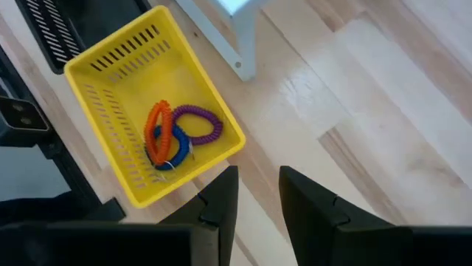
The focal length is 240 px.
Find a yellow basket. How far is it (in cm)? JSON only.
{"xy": [111, 74], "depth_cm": 25.9}
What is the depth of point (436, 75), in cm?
25.0
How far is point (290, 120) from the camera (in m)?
0.258
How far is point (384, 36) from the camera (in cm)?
25.8
